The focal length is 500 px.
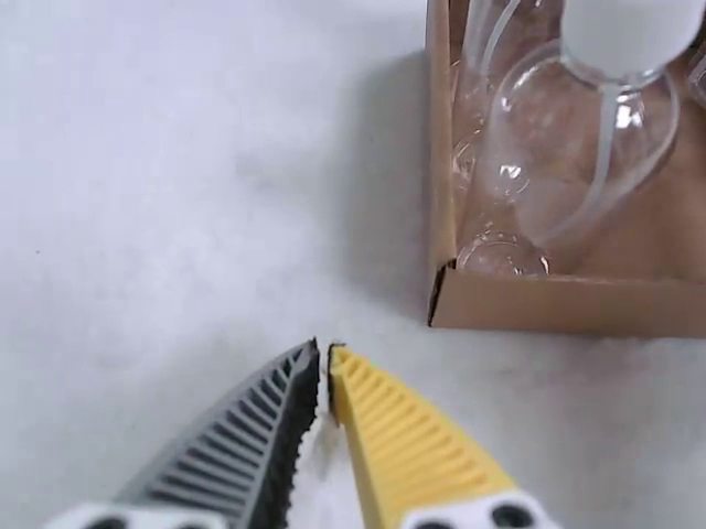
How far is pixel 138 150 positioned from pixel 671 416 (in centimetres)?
20.8

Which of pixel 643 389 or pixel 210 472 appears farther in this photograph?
pixel 643 389

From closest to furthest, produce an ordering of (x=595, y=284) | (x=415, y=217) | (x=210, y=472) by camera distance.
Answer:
(x=210, y=472) → (x=595, y=284) → (x=415, y=217)

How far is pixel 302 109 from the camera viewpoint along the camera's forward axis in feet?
0.661

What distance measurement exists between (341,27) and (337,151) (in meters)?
0.064

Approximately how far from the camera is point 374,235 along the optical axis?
0.180m

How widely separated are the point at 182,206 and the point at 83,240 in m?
0.036

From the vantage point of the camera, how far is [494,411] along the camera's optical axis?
159 millimetres

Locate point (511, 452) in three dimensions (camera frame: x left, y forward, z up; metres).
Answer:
(-0.052, 0.155, -0.059)

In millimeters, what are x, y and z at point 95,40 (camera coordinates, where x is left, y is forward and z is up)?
(106, 215, 95)

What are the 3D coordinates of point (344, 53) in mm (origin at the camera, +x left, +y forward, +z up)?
(-1, 212, 88)

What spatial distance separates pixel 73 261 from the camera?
176 millimetres

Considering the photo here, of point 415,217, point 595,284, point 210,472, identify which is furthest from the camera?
point 415,217

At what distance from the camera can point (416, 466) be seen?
0.092m

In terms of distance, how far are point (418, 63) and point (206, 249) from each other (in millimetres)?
117

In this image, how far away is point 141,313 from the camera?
0.169m

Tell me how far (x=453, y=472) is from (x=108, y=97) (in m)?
0.192

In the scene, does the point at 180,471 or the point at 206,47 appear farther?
the point at 206,47

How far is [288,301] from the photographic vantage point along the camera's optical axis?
0.561 ft

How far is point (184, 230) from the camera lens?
18.1 centimetres

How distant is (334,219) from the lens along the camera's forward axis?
183mm

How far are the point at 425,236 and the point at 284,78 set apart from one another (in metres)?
0.090

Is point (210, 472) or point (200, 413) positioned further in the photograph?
point (200, 413)
